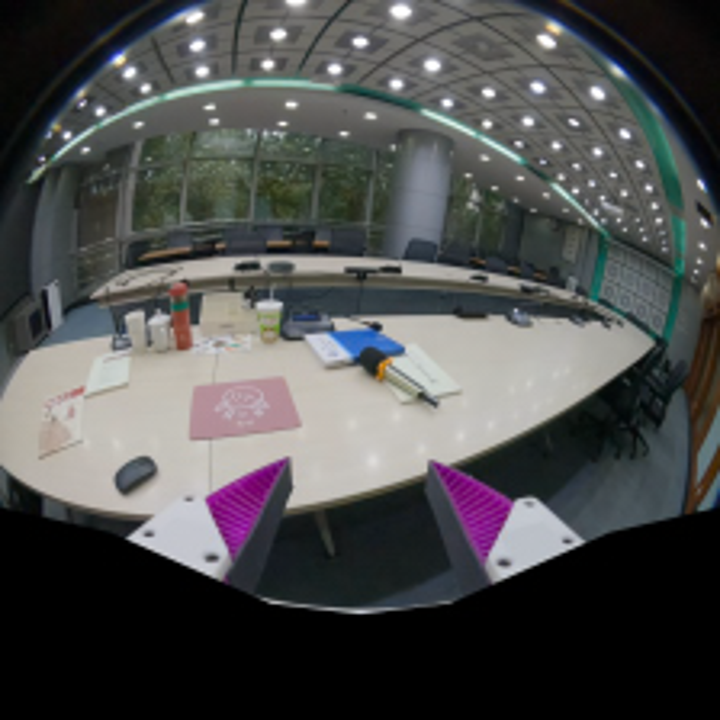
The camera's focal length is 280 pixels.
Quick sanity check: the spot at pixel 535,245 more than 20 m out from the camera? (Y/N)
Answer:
N
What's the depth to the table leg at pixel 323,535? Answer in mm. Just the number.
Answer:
972
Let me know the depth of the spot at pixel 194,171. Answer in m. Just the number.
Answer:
3.651
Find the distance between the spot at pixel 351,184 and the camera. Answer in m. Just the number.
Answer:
5.196
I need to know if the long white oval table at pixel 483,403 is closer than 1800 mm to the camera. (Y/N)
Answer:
Y
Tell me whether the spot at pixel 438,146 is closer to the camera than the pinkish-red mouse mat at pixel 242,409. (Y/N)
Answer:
N
